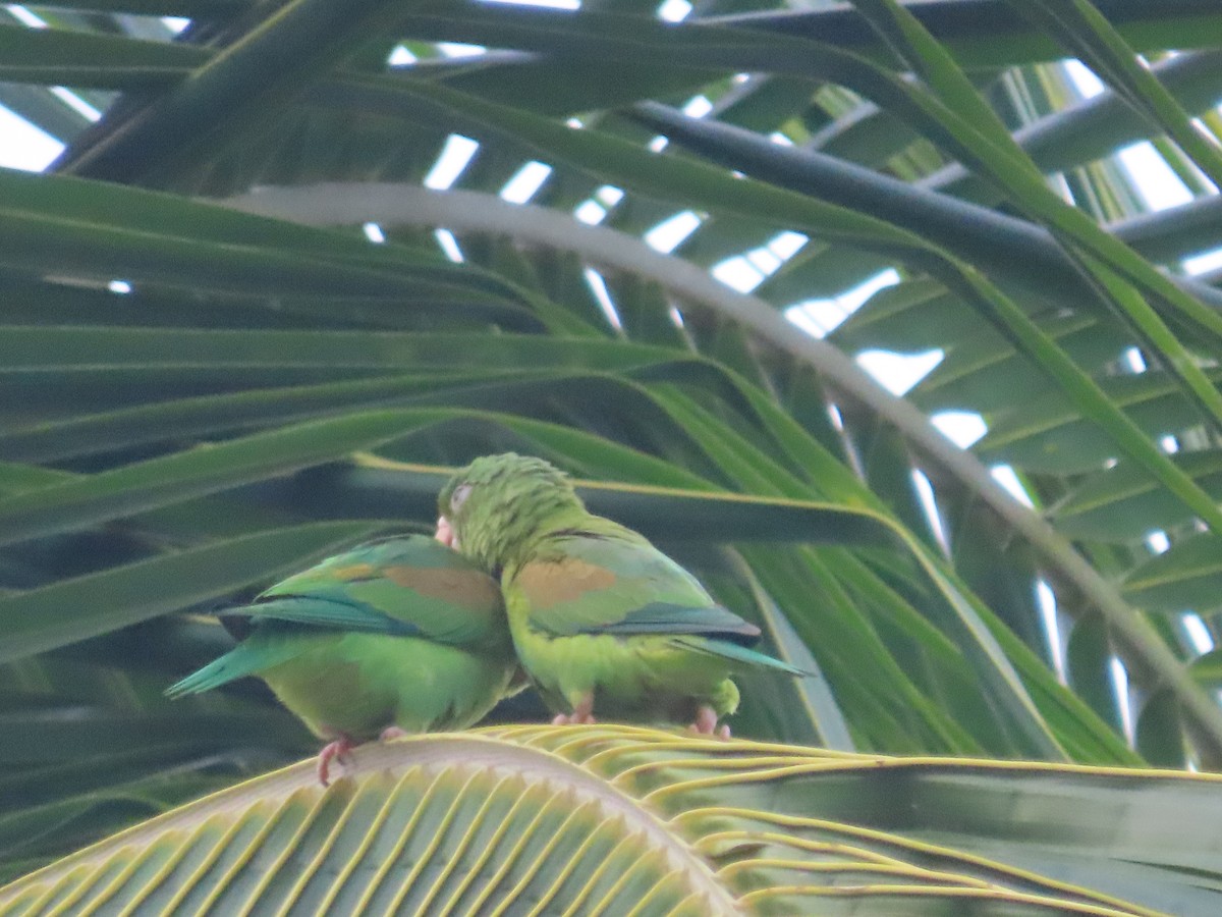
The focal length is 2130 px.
1. What's the perched parakeet seen at (598, 600)'s width?
~3 inches
2. Please report the distance between the lens and the perched parakeet seen at (598, 600).
~32 inches
